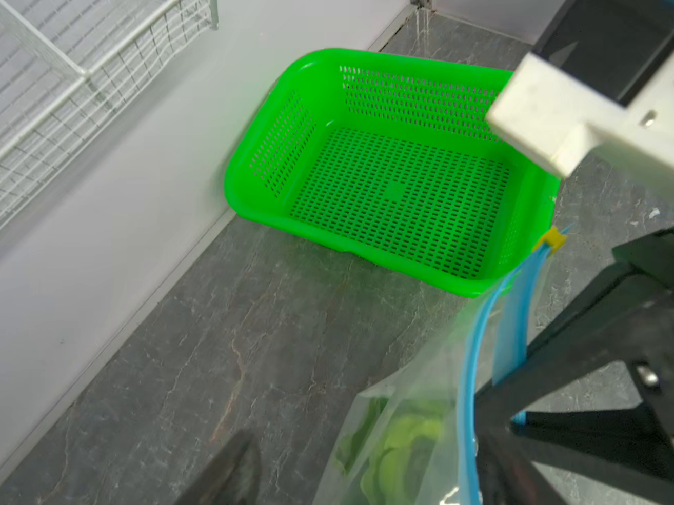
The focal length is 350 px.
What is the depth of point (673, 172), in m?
0.08
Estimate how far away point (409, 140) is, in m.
0.51
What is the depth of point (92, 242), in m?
0.43
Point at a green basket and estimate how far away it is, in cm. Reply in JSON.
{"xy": [372, 164], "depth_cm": 51.0}
